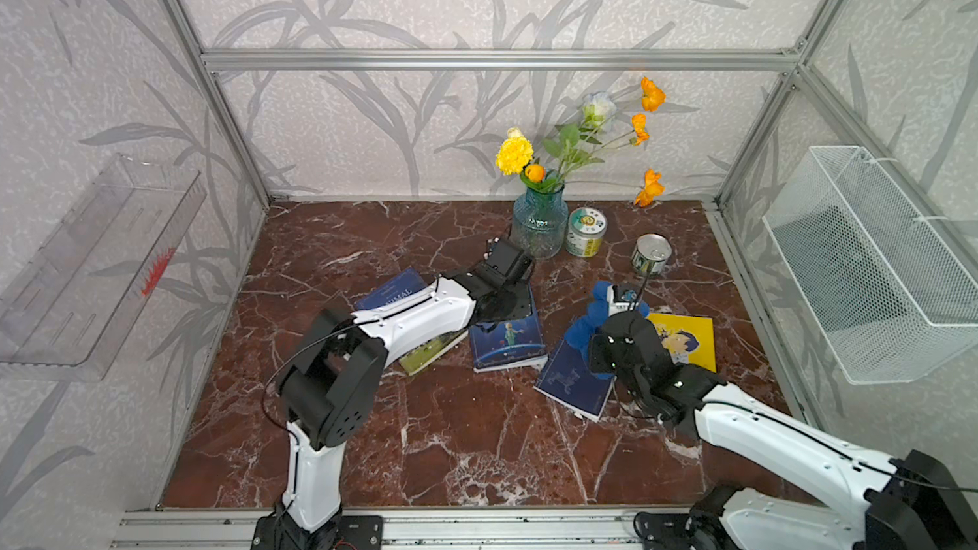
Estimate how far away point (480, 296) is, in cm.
65.9
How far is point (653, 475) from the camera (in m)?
0.820
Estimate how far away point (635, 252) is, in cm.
107.6
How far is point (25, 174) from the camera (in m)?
0.614
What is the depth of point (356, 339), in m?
0.532
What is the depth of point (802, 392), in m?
0.955
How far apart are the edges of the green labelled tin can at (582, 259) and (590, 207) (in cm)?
11.9
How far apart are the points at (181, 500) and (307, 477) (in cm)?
39.8
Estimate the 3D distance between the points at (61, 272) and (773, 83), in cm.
131.5
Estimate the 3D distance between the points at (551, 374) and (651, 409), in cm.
31.7
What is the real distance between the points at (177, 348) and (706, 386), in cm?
91.8
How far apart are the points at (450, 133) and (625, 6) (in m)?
0.448
